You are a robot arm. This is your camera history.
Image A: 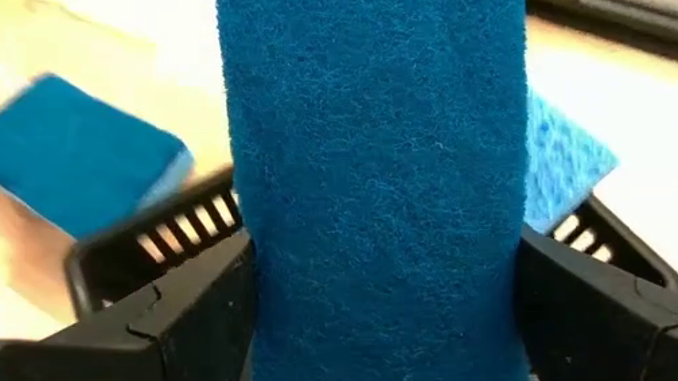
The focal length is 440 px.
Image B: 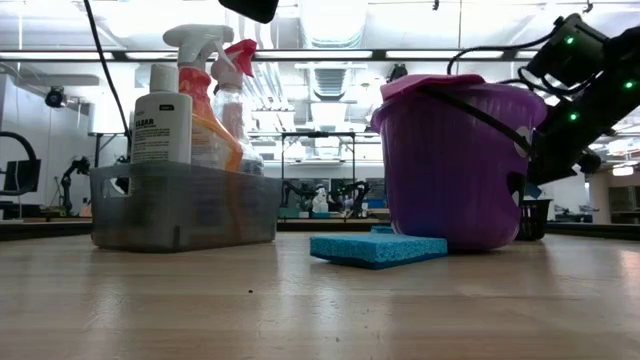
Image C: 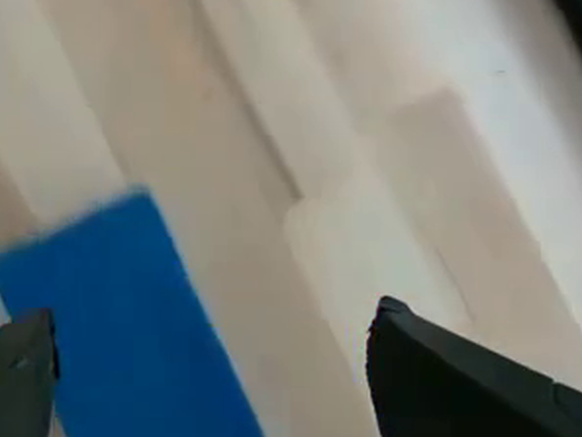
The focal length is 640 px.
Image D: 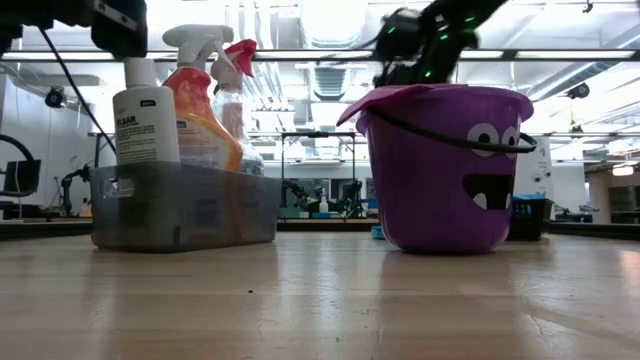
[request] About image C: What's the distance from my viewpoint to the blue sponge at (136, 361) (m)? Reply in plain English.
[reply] Its depth is about 0.213 meters.
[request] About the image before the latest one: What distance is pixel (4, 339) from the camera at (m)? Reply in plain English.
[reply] Somewhere near 0.084 meters.
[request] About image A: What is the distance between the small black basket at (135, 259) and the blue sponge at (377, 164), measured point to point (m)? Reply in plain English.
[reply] I'd say 0.114 meters.
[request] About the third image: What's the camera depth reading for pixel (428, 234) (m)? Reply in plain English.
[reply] The depth is 0.261 meters.
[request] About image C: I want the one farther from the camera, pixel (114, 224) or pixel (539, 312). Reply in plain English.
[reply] Pixel (539, 312) is further.
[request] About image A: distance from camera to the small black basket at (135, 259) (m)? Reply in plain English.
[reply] 0.158 meters.
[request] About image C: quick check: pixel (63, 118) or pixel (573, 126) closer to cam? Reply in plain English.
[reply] Pixel (63, 118) is closest.
